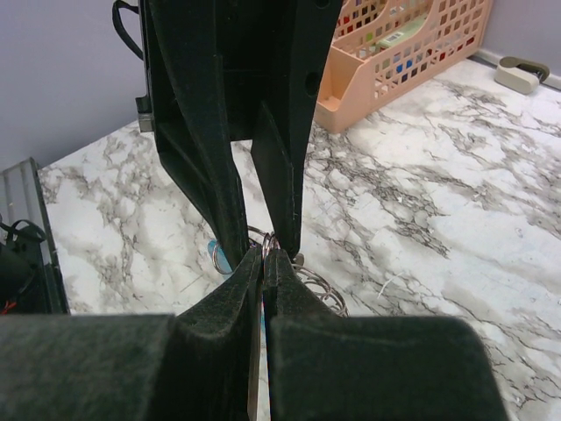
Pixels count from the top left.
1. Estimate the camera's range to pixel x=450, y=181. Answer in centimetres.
42.4cm
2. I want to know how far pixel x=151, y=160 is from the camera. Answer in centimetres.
56.0cm
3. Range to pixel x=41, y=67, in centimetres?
55.6cm
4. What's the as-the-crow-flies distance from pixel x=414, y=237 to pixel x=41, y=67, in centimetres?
62.5cm
